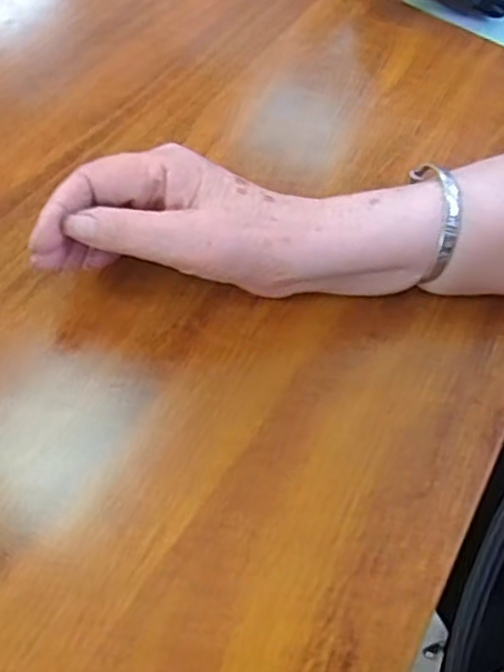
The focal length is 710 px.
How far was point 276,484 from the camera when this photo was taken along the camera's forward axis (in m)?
0.325

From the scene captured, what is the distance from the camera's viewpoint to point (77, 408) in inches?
13.13

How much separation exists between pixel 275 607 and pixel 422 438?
0.104 meters

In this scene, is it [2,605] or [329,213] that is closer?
[2,605]

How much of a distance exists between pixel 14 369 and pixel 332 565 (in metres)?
0.170

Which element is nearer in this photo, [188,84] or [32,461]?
[32,461]

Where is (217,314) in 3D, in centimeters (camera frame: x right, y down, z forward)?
(-1.8, -1.1, 36.7)

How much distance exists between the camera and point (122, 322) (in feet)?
1.183

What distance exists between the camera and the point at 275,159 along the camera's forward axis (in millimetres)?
426

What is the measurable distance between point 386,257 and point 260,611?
0.166 meters

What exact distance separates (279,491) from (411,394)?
8.4 cm

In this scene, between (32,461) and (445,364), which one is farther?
(445,364)

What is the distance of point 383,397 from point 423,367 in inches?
1.15

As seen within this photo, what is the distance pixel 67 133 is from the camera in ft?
1.387

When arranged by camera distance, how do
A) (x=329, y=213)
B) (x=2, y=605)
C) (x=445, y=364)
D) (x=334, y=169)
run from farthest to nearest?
(x=334, y=169) → (x=445, y=364) → (x=329, y=213) → (x=2, y=605)

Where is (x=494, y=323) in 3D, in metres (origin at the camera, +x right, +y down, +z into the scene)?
(0.130, -0.007, 0.376)

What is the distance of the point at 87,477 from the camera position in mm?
320

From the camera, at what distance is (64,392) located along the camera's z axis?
0.336 meters

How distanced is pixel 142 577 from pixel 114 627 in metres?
0.021

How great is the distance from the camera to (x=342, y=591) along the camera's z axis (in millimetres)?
306

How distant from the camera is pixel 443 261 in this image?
1.140 ft

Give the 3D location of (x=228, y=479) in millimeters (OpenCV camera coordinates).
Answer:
(-10, 63, 325)

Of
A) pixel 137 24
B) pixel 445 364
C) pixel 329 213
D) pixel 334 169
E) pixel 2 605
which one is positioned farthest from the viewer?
pixel 137 24
